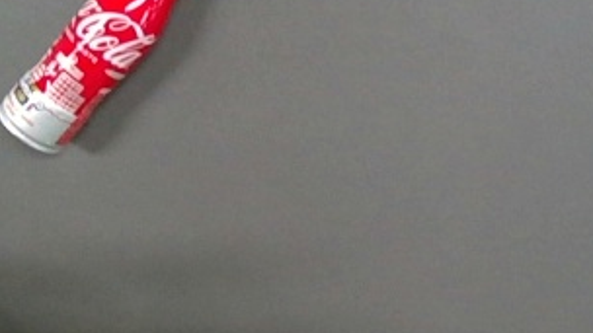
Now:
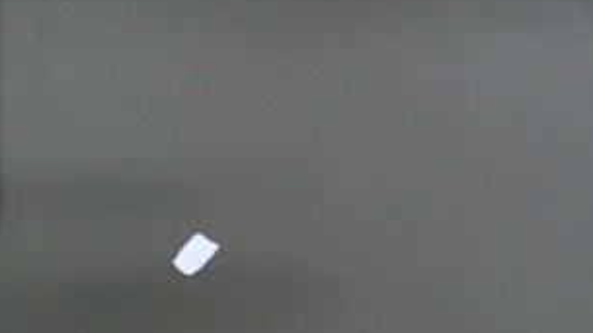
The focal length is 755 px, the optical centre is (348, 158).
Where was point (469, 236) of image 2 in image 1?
[373, 14]
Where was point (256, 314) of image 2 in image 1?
[178, 98]
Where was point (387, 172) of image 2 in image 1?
out of view
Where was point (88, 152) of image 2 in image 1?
out of view
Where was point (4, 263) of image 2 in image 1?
out of view
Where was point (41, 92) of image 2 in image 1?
out of view
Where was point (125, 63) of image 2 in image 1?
out of view
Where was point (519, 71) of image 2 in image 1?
out of view
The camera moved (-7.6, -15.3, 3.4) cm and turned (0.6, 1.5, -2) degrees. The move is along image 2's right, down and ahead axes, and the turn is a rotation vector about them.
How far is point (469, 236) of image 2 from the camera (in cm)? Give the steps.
In image 1: (373, 14)
Lens distortion: small
Without the rotation = (373, 14) rotated by (-0.6, -1.5, 2) degrees = (358, 23)
Shift in y = 23 - 236 = -213 px
Pixels from centre = 23 - 158 = -135 px
Depth = (focal length * move down - pixels from centre * move ahead) / shift = (755 * (-15.3) - (-135) * 3.4) / (-213) = (-11551.5 - (-459)) / (-213) = -11092.5 / (-213) = 52.1 cm
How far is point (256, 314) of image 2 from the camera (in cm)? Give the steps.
In image 1: (178, 98)
Lens distortion: small
Without the rotation = (178, 98) rotated by (-0.6, -1.5, 2) degrees = (159, 99)
Shift in y = 99 - 314 = -215 px
Pixels from centre = 99 - 158 = -59 px
Depth = (focal length * move down - pixels from centre * move ahead) / shift = (755 * (-15.3) - (-59) * 3.4) / (-215) = (-11551.5 - (-200.6)) / (-215) = -11350.9 / (-215) = 52.8 cm
